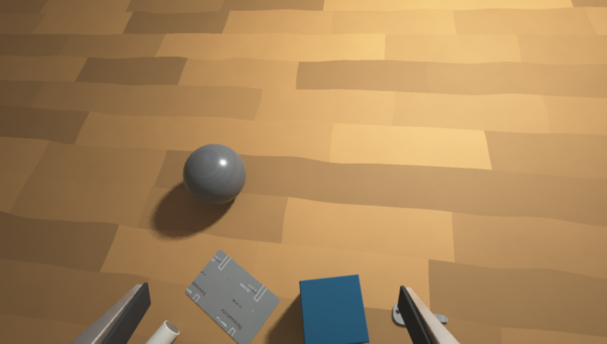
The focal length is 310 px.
From the card at (232, 297) to the ball at (214, 174) it is 12.5cm.
Of the spot at (197, 104) and the card at (232, 297), the more remote from the camera is the spot at (197, 104).
Between the ball at (214, 174) and the block at (333, 311), the one more in the foreground is the block.
Judging by eye, the spot at (263, 315) is 29.9cm from the camera.
In camera coordinates, the spot at (40, 277) has a depth of 34.2cm.
